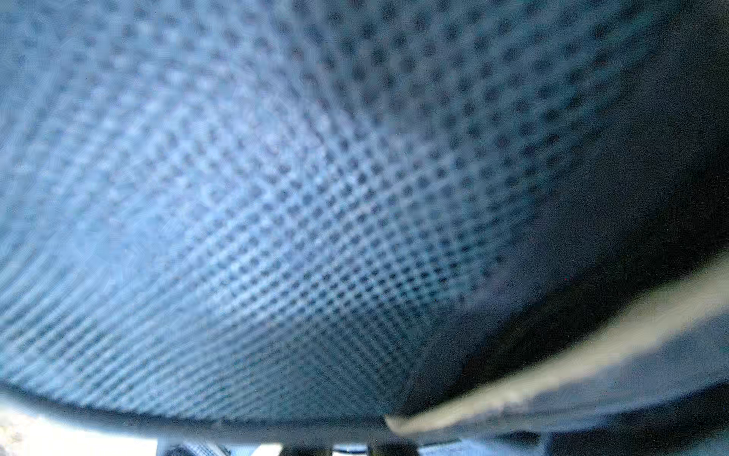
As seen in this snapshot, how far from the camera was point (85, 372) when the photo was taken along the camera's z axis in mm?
58

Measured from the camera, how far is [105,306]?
0.053m

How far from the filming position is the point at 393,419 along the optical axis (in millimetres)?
77

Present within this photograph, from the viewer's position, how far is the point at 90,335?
55 millimetres

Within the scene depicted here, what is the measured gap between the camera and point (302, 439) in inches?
2.75

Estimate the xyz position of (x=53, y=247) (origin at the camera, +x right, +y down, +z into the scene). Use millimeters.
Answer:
(-58, 4, 50)

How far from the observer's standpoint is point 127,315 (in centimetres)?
5.5

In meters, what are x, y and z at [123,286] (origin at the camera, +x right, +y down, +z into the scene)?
(-0.047, 0.012, 0.053)

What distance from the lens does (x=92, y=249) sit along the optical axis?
0.051 m

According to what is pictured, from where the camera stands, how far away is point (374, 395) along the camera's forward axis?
0.074 metres

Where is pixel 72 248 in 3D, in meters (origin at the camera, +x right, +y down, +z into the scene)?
(-0.055, 0.004, 0.050)

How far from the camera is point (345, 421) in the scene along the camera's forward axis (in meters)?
0.071
